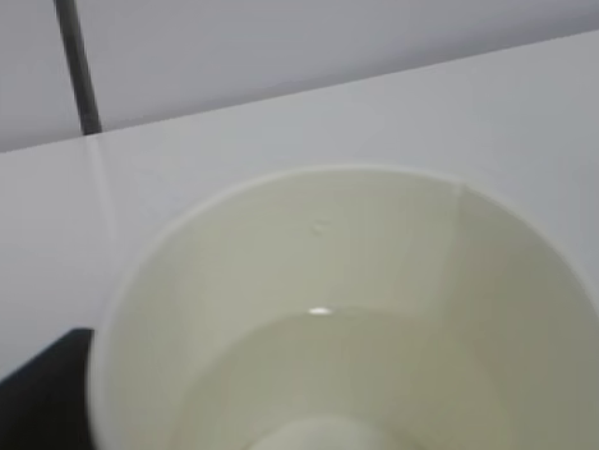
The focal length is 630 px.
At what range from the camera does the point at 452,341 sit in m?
0.129

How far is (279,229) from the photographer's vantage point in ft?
0.392

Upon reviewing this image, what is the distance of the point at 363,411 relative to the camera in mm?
165

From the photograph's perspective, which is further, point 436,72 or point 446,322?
point 436,72

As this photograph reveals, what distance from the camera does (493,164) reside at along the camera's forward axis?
271 mm

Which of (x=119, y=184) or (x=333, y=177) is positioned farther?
(x=119, y=184)

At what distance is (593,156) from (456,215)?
19.3cm

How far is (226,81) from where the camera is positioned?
304mm

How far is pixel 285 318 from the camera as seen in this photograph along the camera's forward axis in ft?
0.444

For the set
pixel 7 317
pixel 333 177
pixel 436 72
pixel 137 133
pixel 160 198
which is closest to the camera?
pixel 333 177

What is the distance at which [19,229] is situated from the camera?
231mm

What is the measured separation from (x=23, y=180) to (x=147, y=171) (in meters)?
0.048

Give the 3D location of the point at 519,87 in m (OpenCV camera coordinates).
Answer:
(0.116, -0.073, 0.330)

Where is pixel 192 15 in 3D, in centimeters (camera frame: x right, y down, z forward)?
(-4.7, -9.2, 27.5)

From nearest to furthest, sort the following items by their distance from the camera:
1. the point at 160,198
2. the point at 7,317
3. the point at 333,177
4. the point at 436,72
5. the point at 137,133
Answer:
the point at 333,177 < the point at 7,317 < the point at 160,198 < the point at 137,133 < the point at 436,72

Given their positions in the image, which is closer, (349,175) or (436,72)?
(349,175)

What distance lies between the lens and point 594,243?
0.758 ft

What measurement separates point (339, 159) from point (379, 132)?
0.031 meters

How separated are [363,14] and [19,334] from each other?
0.222 metres

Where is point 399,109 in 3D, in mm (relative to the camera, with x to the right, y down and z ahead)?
(49, -57, 308)

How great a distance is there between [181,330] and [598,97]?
285mm

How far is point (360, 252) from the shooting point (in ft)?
0.418

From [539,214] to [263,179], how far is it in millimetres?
164
